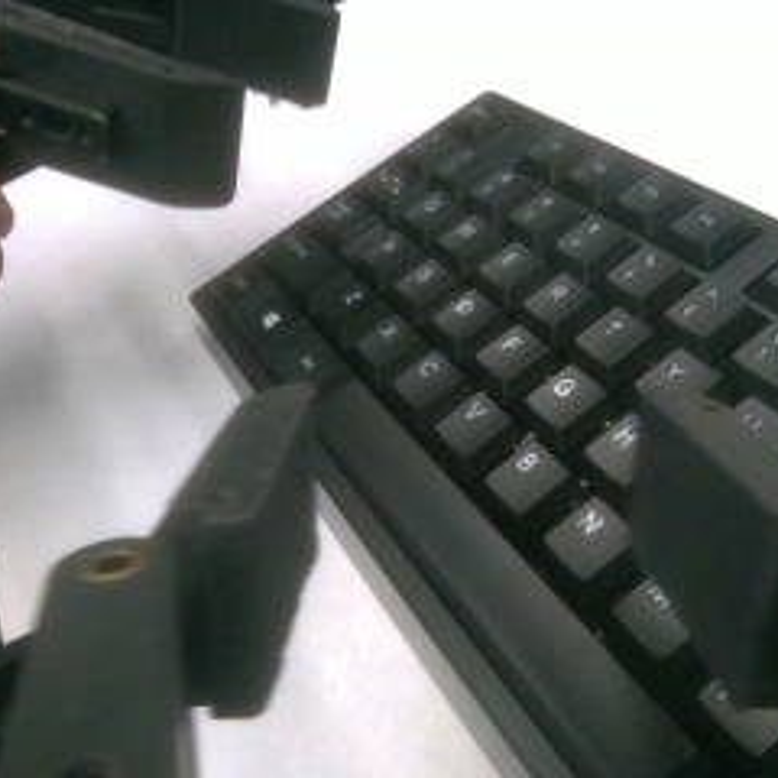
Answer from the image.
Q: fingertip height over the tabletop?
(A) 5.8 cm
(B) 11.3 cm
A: A
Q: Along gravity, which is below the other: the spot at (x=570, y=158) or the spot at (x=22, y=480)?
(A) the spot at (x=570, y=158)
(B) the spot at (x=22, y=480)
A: B
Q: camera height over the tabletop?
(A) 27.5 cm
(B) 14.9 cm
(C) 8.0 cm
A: B
